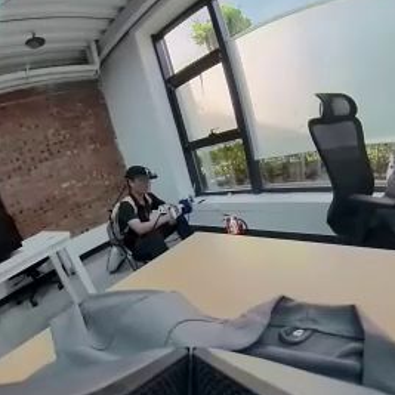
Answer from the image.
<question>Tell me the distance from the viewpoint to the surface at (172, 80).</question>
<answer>The distance between the lens and the surface at (172, 80) is 261.8 cm.</answer>
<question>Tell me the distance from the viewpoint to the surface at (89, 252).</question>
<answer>The distance between the lens and the surface at (89, 252) is 290.4 cm.</answer>
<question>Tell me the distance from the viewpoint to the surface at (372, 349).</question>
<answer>The distance between the lens and the surface at (372, 349) is 13.9 cm.</answer>
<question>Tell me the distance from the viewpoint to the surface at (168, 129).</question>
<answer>The distance between the lens and the surface at (168, 129) is 268.2 cm.</answer>
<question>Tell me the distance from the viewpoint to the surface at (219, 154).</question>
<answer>The distance between the lens and the surface at (219, 154) is 259.1 cm.</answer>
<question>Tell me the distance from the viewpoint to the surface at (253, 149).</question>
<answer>The distance between the lens and the surface at (253, 149) is 224.9 cm.</answer>
